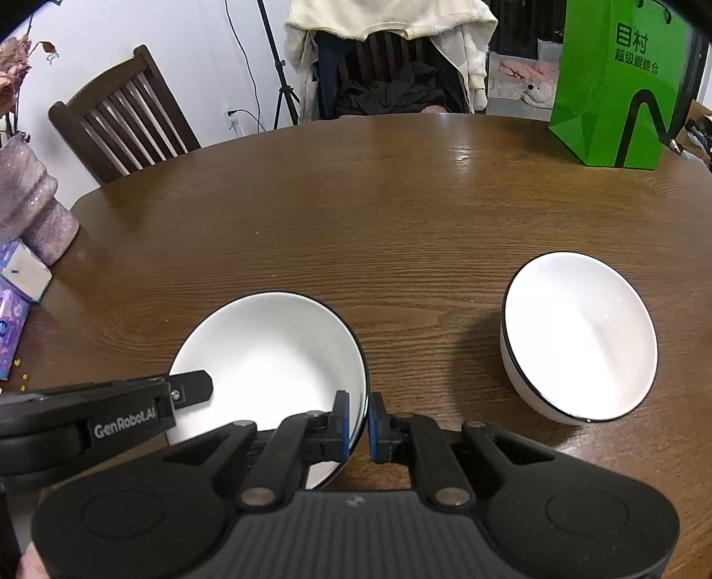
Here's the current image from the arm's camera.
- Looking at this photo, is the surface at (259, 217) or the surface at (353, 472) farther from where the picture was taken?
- The surface at (259, 217).
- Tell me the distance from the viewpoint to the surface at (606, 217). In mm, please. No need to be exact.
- Approximately 278 mm.
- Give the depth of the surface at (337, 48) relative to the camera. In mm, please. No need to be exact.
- Approximately 803 mm.
